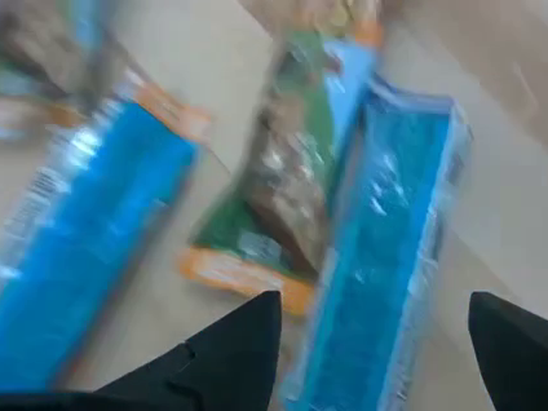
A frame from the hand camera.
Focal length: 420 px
**Question:** To get the blue bar at (372, 297) more centred, should the arm rotate the camera a bit right?
**Answer:** yes

**Question:** Right or left: which direction should I push the blue bar at (372, 297) to widen its gap from the photo's centre line?
**Answer:** right

**Question:** Suppose the image is rotated 180 degrees. Which of the brown-orange bar at (290, 194) or the blue bar at (372, 297) would end up nearer the top edge?
**Answer:** the blue bar

